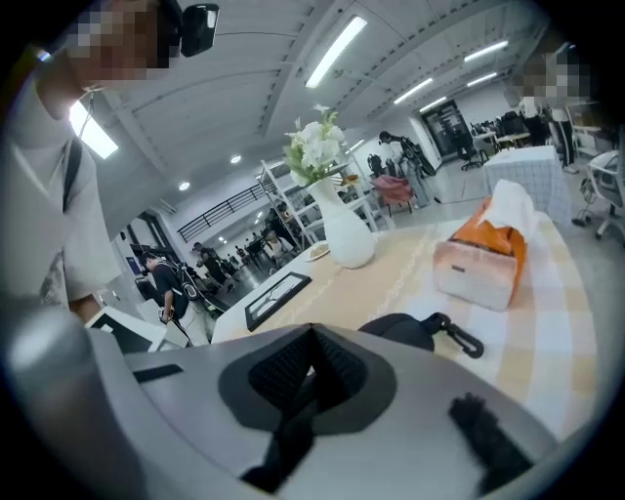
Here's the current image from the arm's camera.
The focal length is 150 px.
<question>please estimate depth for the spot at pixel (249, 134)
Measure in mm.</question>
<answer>It's roughly 2242 mm from the lens.</answer>
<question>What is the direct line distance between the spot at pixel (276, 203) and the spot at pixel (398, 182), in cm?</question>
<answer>Just about 238.5 cm.</answer>
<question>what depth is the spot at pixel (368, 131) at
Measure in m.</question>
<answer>Depth: 3.740 m.</answer>
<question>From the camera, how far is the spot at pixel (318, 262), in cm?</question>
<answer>Somewhere near 48.2 cm.</answer>
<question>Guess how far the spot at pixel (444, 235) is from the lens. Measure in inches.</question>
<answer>Roughly 9.1 in from the viewpoint.</answer>
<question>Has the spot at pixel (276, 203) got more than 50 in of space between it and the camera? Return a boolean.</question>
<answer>true</answer>
